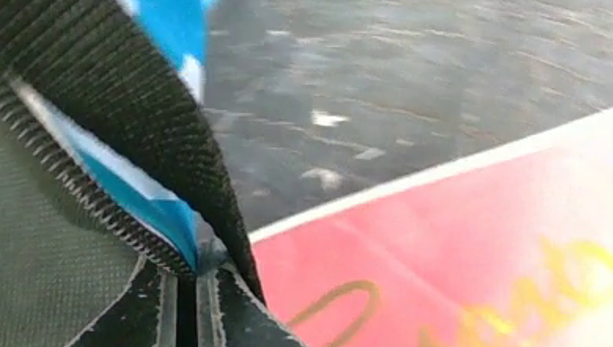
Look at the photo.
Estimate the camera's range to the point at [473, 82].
26.5 centimetres.
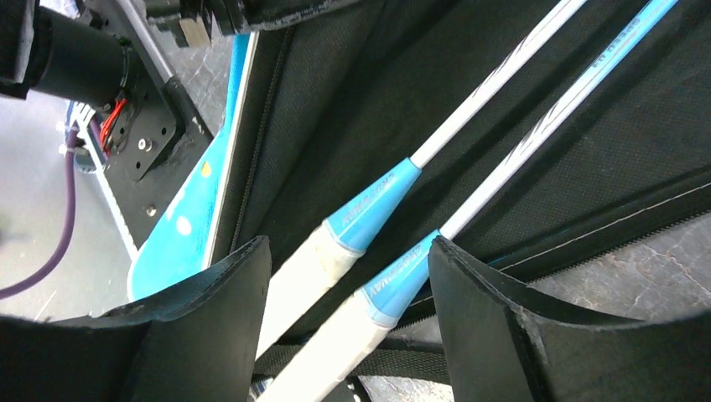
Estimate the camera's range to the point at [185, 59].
29.0 centimetres.
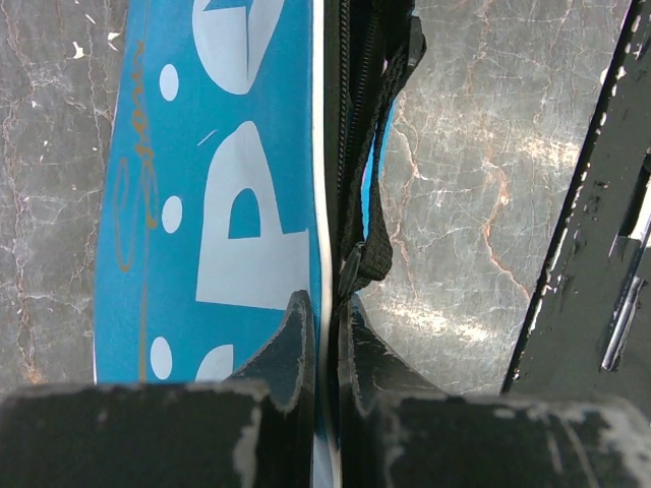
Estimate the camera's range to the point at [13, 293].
31.1 centimetres.
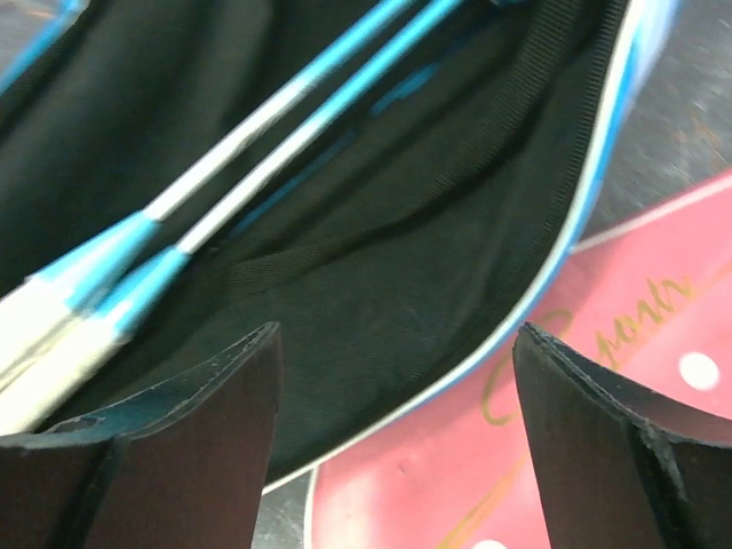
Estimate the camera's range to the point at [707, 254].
25.1 centimetres.
